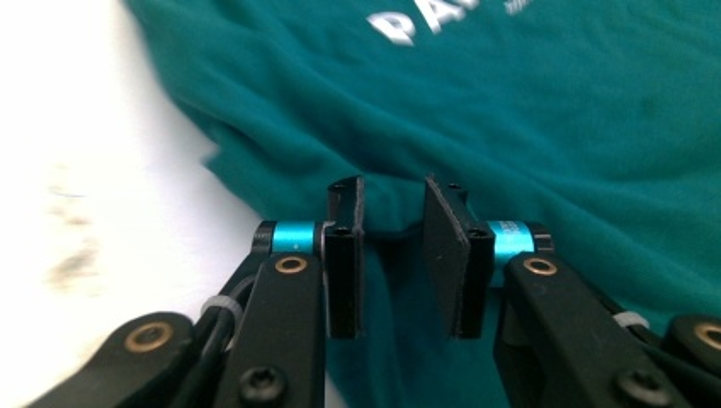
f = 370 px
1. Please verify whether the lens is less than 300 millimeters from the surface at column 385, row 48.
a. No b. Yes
b.
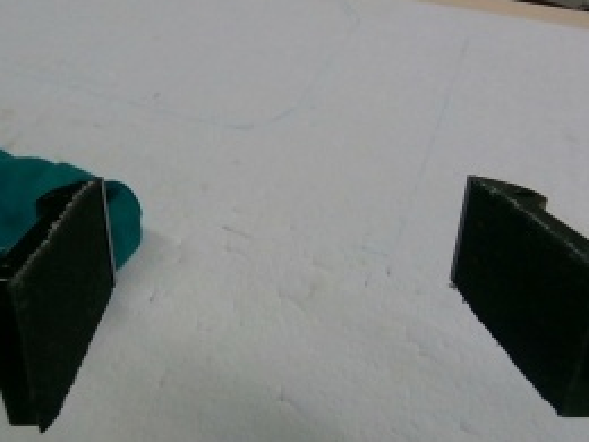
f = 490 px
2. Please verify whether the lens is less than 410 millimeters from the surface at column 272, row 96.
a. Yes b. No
a.
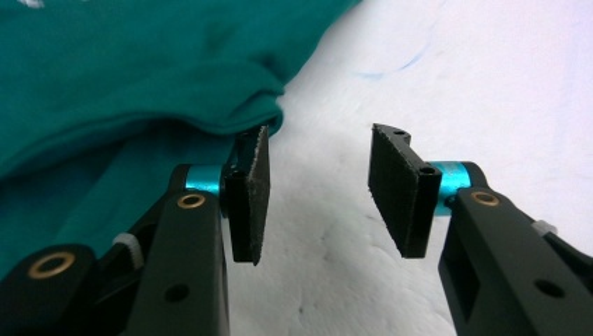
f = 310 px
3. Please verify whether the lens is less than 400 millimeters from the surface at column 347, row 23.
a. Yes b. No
a.
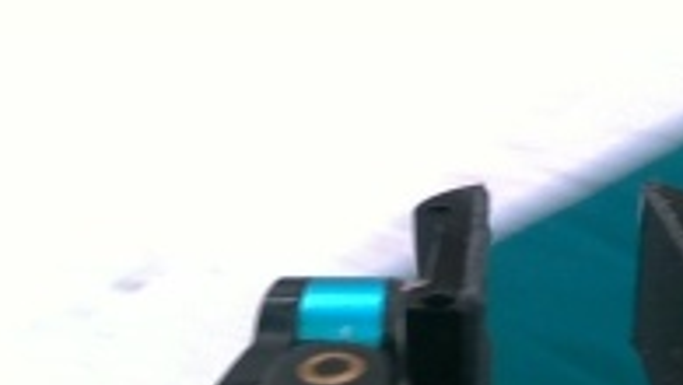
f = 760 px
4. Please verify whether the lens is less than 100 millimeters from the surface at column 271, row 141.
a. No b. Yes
a.
